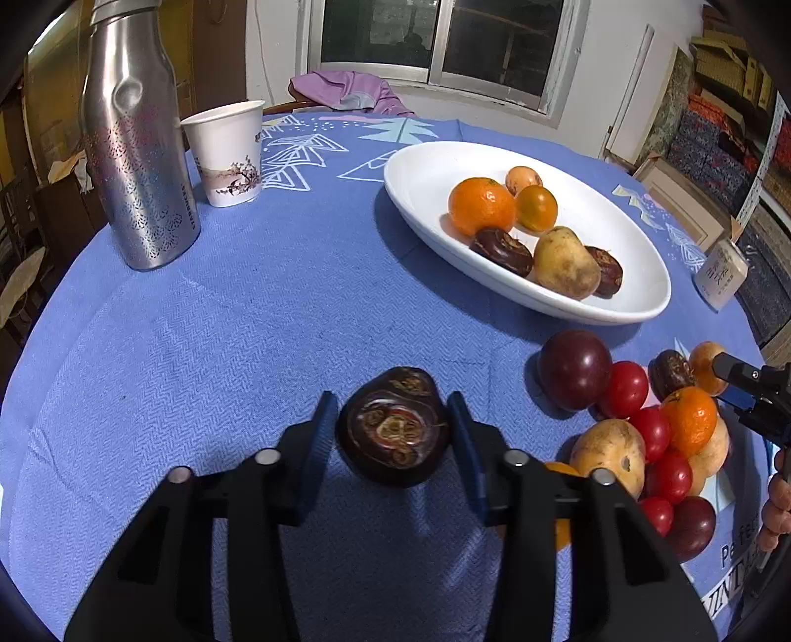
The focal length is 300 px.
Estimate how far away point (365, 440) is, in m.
0.099
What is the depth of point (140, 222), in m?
0.141
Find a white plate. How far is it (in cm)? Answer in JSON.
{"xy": [421, 175], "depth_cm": 23.9}
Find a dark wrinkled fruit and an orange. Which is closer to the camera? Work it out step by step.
Dark wrinkled fruit: at (391, 428), depth ≈ 10.0 cm
Orange: at (479, 204), depth ≈ 17.3 cm
Compare the depths: 10.0 < 17.3
Closer to the camera: dark wrinkled fruit
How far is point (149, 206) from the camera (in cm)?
13.9
